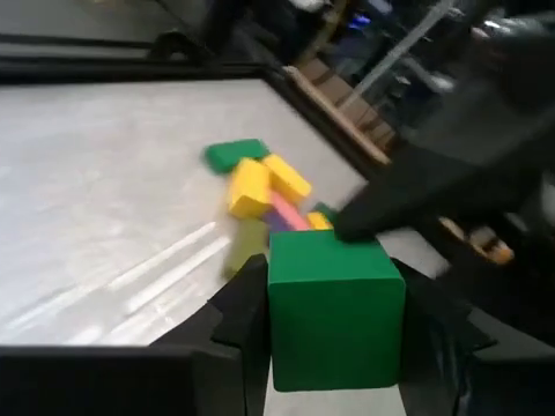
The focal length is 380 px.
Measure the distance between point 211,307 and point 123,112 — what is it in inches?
13.85

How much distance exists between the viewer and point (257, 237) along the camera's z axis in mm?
344

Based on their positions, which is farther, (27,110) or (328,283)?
(27,110)

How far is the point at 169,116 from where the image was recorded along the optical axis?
415mm

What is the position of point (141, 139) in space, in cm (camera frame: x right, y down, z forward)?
(-13.2, -6.7, 36.4)

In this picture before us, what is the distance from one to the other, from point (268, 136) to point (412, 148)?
1.375ft

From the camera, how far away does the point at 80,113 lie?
1.111 feet

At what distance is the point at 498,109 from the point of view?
10.7 cm

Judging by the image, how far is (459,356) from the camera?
0.059 m

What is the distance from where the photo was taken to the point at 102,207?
0.285 meters

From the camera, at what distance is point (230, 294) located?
0.080m

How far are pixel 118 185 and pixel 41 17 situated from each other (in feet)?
7.088

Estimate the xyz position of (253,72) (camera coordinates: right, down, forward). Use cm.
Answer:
(-4.0, -22.7, 62.7)

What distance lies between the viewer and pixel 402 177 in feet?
0.340

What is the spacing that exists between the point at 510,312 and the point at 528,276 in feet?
0.079

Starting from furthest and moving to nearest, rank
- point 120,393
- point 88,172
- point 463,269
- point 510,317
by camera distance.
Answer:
1. point 88,172
2. point 463,269
3. point 510,317
4. point 120,393

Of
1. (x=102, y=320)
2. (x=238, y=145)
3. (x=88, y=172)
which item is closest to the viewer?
(x=102, y=320)

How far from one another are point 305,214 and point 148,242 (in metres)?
0.203

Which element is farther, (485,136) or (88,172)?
(88,172)

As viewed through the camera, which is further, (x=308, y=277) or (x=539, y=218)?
(x=539, y=218)

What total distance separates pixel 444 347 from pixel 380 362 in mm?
23

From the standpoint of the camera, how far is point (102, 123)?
34.7 cm

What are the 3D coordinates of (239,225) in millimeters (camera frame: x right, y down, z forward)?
(-36, 17, 359)
